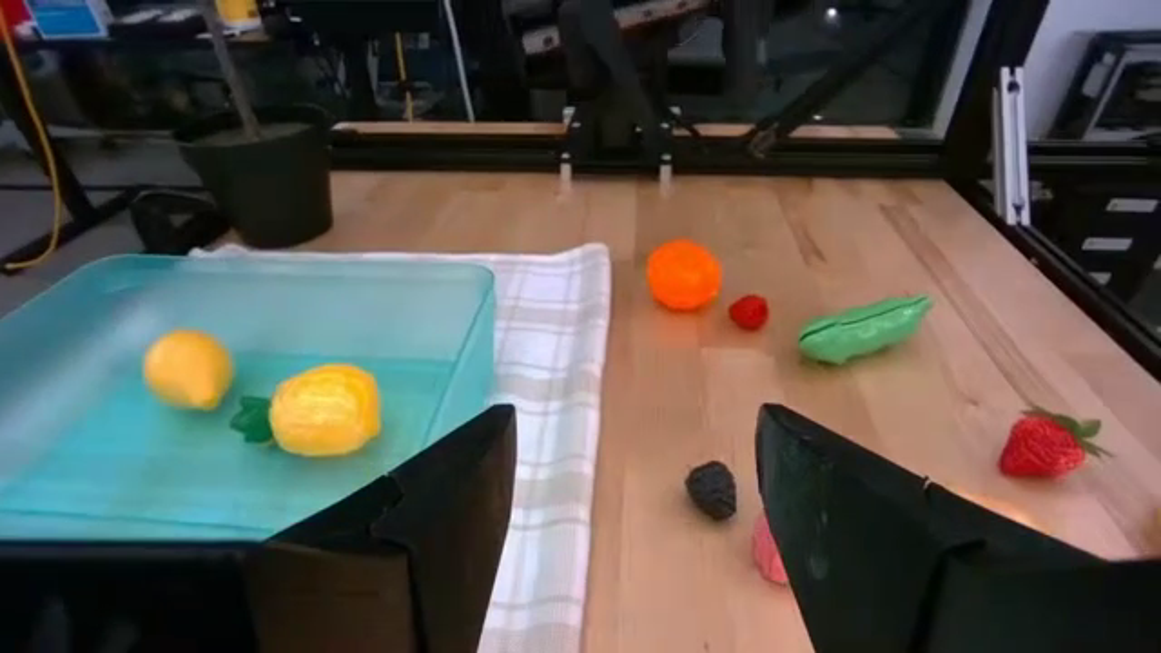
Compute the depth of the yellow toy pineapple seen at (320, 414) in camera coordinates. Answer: ~11.2 in
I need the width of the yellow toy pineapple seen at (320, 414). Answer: ~1.6 in
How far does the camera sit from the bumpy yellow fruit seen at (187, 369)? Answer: ~12.6 in
